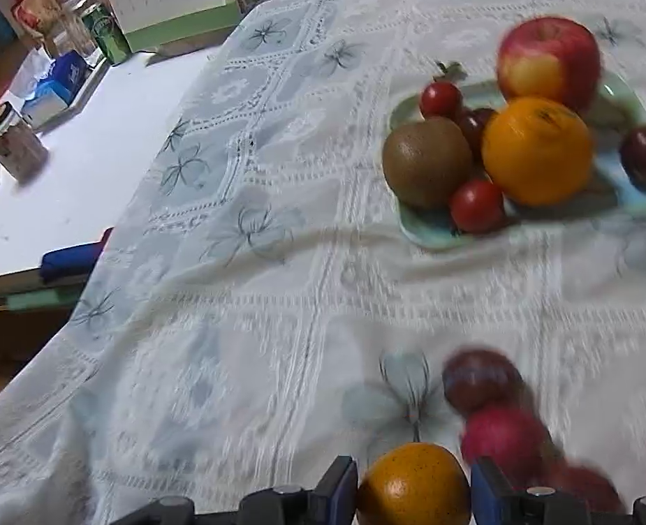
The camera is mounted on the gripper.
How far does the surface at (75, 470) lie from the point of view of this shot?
309 mm, roughly.

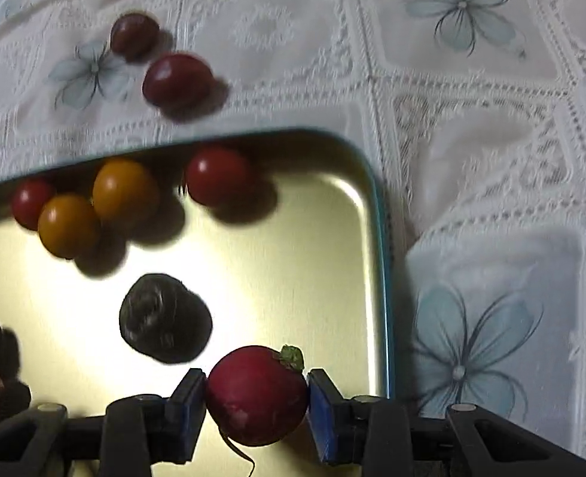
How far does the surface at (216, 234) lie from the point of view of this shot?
236 mm, roughly.

